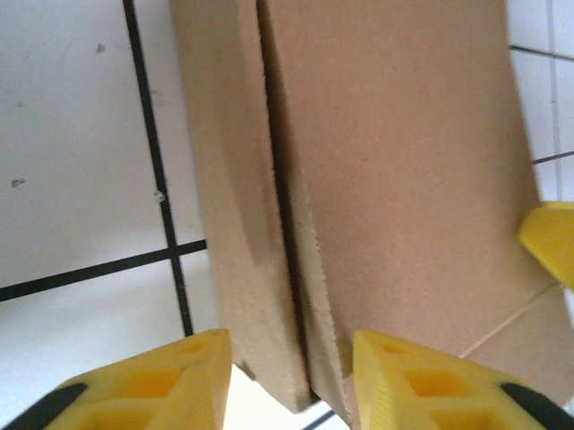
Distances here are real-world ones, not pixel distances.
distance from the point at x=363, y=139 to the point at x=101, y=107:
8.6 centimeters
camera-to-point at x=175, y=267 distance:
13.2 centimeters
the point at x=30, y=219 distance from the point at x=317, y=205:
8.6 centimeters
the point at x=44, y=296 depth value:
10.8 centimeters
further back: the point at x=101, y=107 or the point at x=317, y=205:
the point at x=101, y=107
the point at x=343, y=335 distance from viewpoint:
9.7 centimeters
